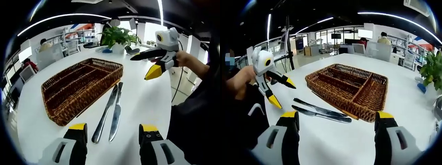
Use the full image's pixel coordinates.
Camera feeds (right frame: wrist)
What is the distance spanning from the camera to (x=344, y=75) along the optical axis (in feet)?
1.269

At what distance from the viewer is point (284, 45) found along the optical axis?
1.672ft

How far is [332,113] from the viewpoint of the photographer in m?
0.219

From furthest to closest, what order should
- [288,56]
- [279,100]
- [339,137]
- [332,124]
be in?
[288,56] > [279,100] > [332,124] > [339,137]

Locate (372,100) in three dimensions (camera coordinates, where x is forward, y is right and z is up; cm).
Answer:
(25.3, 14.1, -7.9)

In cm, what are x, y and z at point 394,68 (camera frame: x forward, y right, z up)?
(60.0, 64.4, 13.0)

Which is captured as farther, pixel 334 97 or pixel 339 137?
pixel 334 97

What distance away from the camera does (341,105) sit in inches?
8.82

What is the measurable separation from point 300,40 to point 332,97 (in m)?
6.361

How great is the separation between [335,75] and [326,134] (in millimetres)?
323

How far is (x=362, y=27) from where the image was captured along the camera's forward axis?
12.647 feet

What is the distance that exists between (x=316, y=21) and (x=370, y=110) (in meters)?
5.458

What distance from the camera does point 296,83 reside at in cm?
37.8

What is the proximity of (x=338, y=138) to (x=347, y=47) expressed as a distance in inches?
171.31

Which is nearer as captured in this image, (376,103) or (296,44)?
(376,103)

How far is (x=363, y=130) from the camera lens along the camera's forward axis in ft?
0.522

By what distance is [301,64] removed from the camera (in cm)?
312.3
